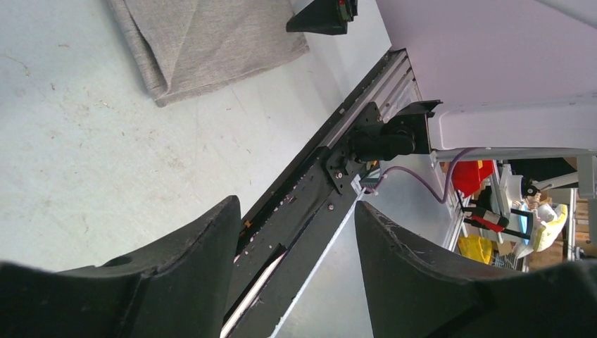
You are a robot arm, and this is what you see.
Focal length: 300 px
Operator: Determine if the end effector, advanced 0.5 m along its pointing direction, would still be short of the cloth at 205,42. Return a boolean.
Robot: false
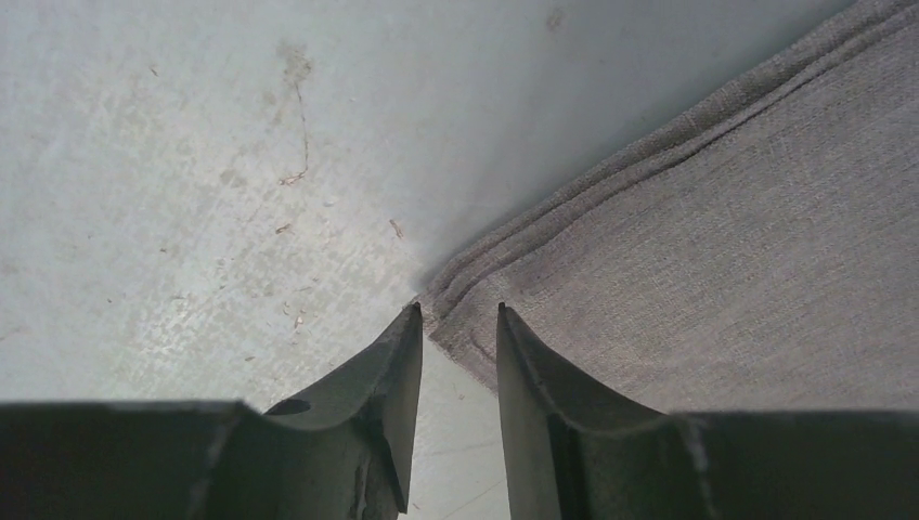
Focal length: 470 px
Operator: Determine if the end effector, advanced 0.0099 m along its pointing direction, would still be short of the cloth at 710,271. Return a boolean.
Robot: true
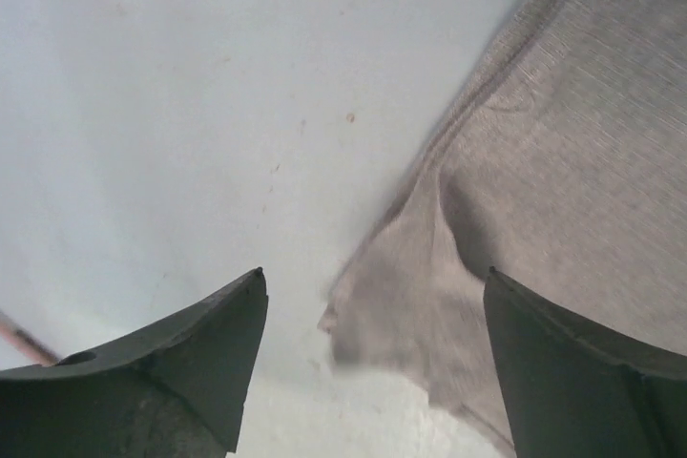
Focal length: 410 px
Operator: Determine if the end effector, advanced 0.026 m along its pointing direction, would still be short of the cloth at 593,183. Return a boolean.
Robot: true
